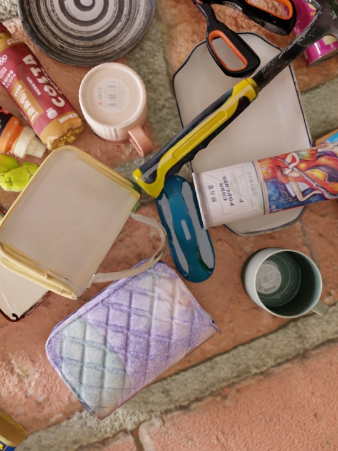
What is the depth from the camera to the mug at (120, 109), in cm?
71.3
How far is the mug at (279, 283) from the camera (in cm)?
73.1
